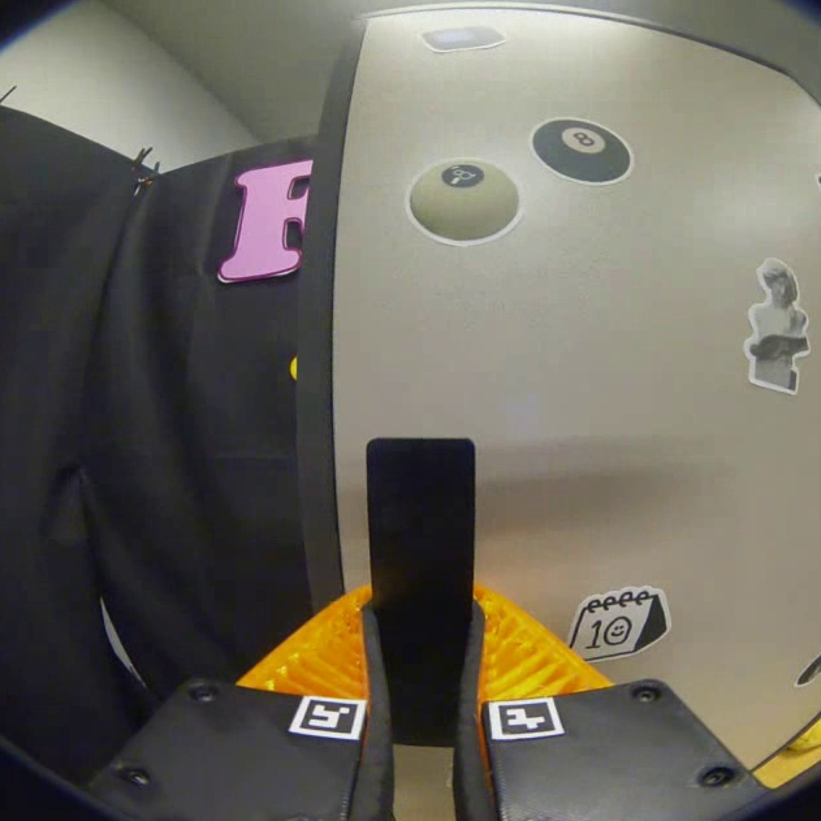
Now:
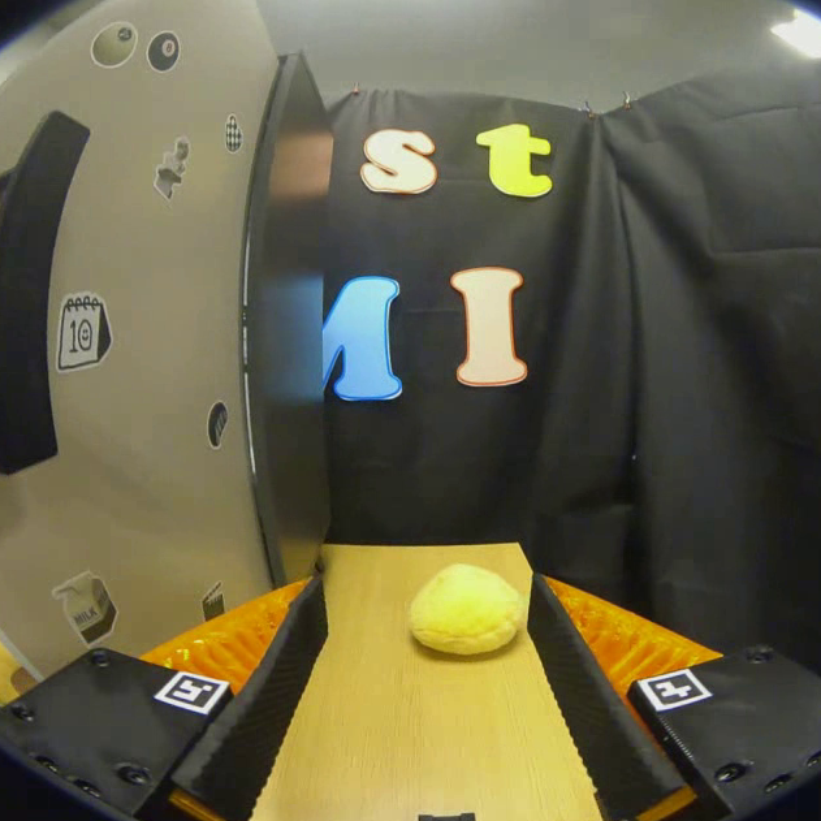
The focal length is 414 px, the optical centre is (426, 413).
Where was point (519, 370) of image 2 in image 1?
hidden
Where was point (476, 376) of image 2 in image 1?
hidden
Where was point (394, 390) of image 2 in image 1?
hidden
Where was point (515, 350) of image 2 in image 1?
hidden
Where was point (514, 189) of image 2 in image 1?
hidden
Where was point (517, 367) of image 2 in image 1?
hidden
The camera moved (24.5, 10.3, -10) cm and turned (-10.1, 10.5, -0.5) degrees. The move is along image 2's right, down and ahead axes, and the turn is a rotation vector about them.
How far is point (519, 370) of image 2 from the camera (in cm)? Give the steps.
Match in image 1: hidden, so can't triangulate
Depth ≈ 84.5 cm
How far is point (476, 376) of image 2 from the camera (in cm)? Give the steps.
Match in image 1: hidden, so can't triangulate
Depth ≈ 84.0 cm
